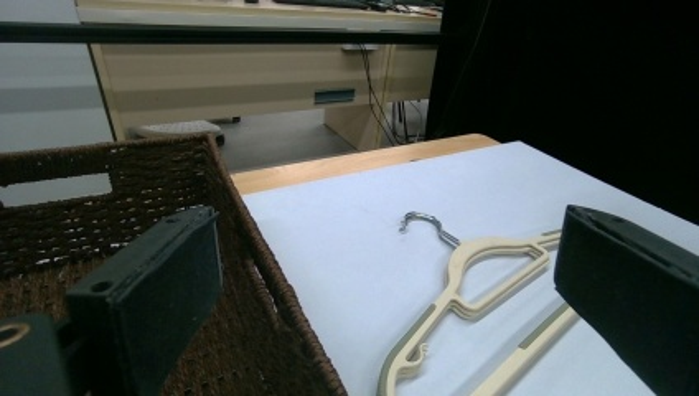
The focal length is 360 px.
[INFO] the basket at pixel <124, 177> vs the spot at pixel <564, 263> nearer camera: The spot at pixel <564, 263>.
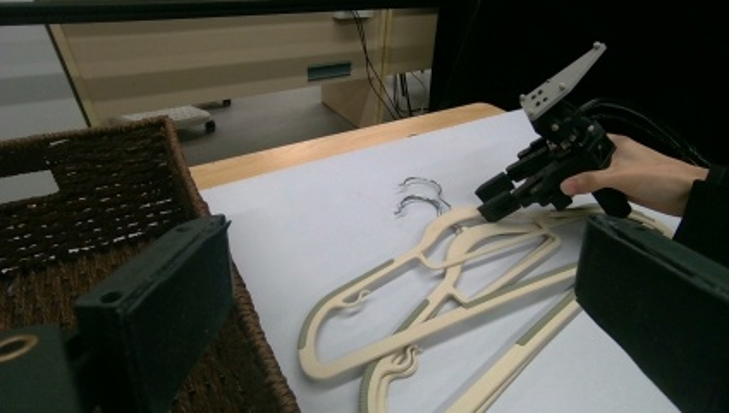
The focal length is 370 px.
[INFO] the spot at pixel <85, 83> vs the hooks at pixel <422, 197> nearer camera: The hooks at pixel <422, 197>.
